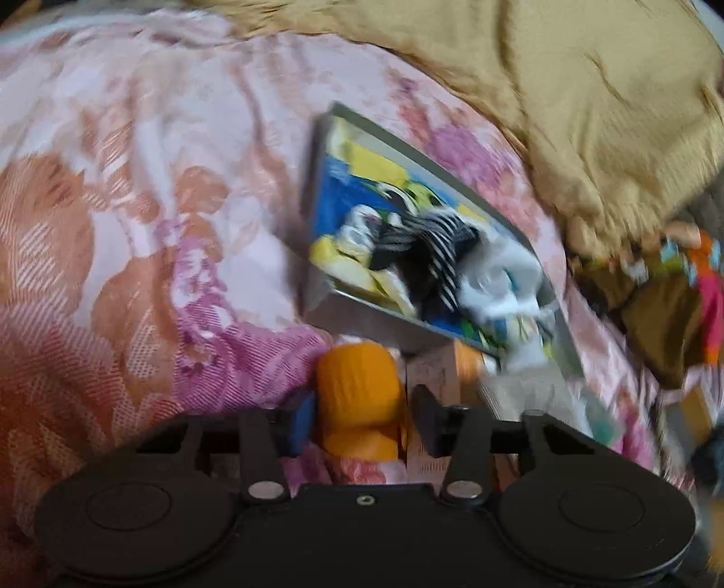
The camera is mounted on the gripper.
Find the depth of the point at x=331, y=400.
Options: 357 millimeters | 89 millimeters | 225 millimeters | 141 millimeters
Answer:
141 millimeters
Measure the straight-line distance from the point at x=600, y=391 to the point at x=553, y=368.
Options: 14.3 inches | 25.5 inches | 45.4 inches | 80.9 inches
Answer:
14.3 inches
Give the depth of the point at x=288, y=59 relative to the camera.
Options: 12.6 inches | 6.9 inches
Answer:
12.6 inches
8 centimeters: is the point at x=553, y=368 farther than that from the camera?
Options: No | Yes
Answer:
Yes
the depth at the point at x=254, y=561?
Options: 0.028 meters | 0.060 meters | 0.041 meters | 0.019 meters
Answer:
0.041 meters
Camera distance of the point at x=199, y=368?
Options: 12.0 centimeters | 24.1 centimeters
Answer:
12.0 centimeters
